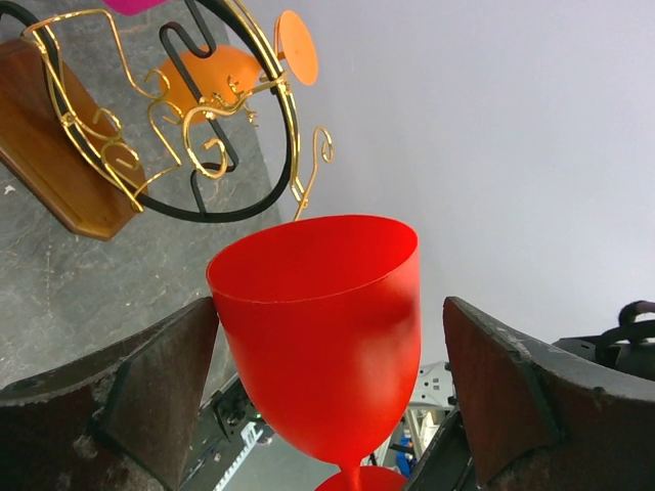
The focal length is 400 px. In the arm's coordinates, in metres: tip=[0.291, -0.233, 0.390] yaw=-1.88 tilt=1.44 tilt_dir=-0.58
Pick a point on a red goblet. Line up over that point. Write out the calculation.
Red goblet: at (305, 363)
Spot straight below the gripper: (327, 296)
Offset right in the picture ≈ -0.013 m
Offset up in the picture ≈ -0.025 m
Picture right, in the arm's axes = (cos(yaw), sin(yaw)) = (cos(-1.88), sin(-1.88)) = (-0.304, -0.953)
Picture up, in the arm's axes = (-sin(yaw), cos(yaw)) = (0.953, -0.304)
Move = offset right × picture right + offset up × picture up = -0.013 × (-0.304, -0.953) + (-0.025) × (0.953, -0.304) = (-0.020, 0.020) m
New position = tip + move = (0.291, -0.233) + (-0.020, 0.020) = (0.271, -0.213) m
Distance to move = √((-0.020)² + 0.020²) = 0.028 m
Lined up before the move (within 0.02 m)? 0.028 ≥ 0.02, so no
